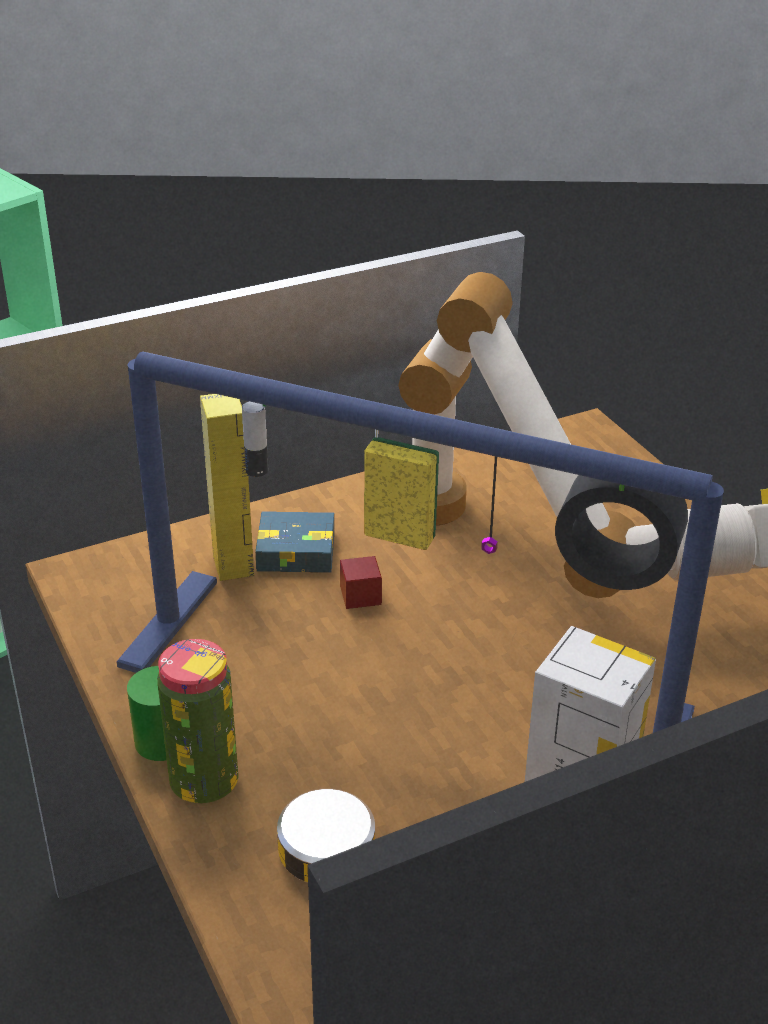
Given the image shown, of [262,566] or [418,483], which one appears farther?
[262,566]

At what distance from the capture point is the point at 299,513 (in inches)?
61.78

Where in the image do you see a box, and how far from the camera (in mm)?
(295, 542), 1525 mm

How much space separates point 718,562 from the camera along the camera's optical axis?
1.37 m

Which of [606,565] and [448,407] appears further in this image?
[448,407]

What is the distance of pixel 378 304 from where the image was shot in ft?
6.04

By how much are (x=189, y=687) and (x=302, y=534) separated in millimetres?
400

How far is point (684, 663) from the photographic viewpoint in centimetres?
120.5

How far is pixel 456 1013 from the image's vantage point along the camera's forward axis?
2.687ft

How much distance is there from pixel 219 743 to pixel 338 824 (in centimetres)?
12.7

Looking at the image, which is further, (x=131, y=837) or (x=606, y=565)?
(x=131, y=837)

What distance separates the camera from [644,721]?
1140 mm

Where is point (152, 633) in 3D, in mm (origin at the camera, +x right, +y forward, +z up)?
(-240, 1423, -126)

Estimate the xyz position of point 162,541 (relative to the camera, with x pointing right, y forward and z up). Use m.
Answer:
(-0.222, 1.374, -0.030)

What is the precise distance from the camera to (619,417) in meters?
3.37

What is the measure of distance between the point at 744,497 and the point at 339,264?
1.51 metres

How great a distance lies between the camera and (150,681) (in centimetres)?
127.7

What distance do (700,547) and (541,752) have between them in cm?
21.4
